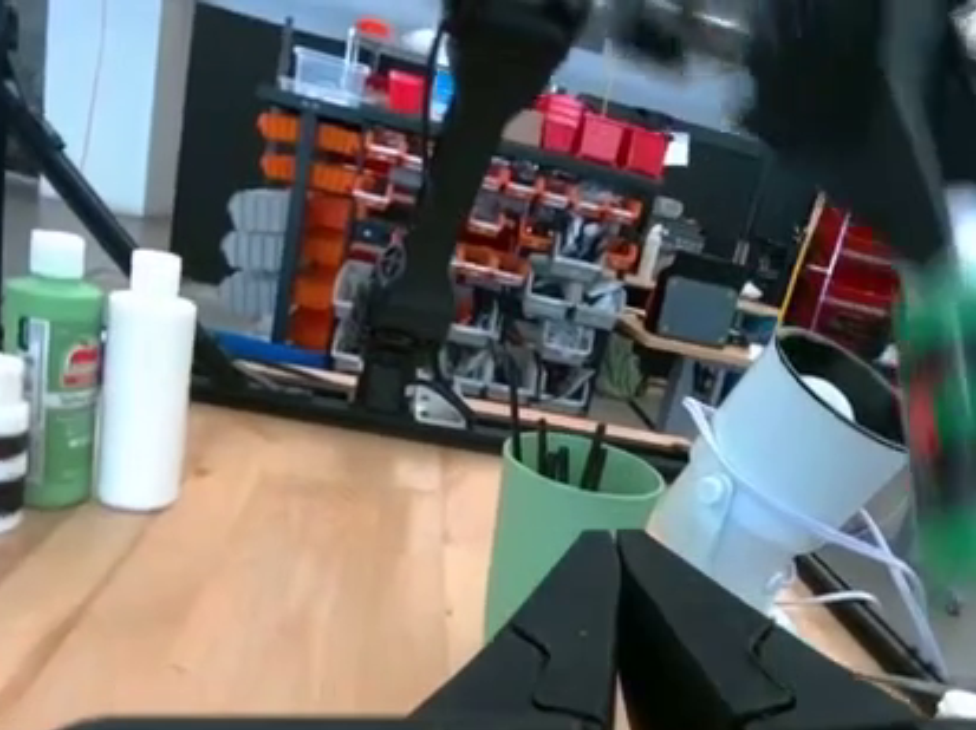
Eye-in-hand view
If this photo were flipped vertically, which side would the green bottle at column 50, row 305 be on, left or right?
left
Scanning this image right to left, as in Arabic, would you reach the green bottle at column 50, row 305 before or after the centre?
after
